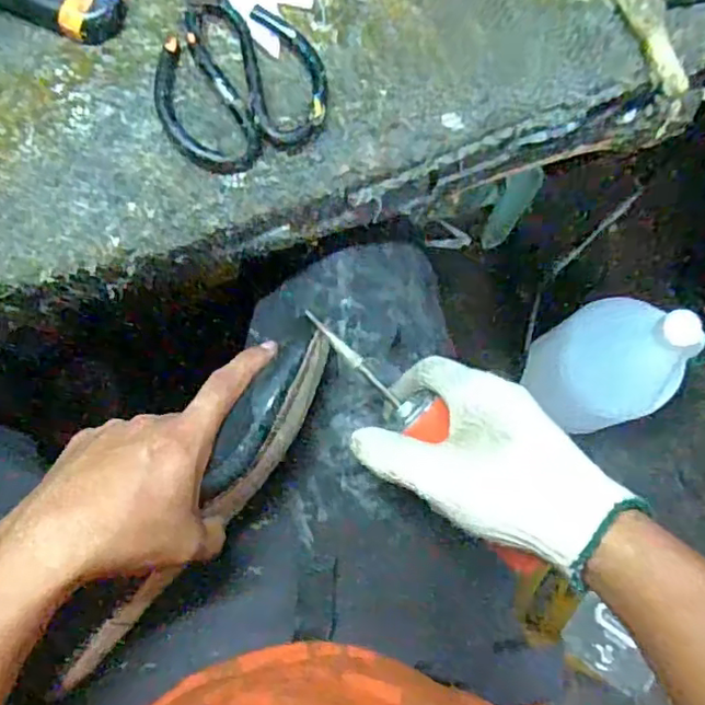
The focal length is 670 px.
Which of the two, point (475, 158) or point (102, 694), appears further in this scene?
point (475, 158)

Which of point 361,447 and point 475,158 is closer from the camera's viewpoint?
point 361,447

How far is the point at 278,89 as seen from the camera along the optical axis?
17.11 inches

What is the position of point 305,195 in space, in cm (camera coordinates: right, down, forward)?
(-3.1, -9.5, 42.9)

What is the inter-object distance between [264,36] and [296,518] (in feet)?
1.006

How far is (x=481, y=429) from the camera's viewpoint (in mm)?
377

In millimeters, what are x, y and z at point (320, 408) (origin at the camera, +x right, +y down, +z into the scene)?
(-24, 40, 461)

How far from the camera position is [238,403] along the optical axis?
0.381 metres

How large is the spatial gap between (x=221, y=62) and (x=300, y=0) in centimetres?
6.6

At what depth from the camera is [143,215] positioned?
409 millimetres

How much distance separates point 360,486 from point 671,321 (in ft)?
1.581

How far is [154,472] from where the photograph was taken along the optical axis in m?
0.336

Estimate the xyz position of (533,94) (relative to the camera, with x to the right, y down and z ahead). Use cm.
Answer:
(10.9, -15.7, 45.5)

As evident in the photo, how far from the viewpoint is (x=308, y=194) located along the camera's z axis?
0.429m

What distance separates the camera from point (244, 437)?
375mm

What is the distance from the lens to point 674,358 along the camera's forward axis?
818 mm

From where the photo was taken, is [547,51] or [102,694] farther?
[547,51]

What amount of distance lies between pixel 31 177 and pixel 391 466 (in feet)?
0.914

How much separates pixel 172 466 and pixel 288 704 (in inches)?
5.35

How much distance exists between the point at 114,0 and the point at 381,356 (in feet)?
0.908

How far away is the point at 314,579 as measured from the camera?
42.3 centimetres
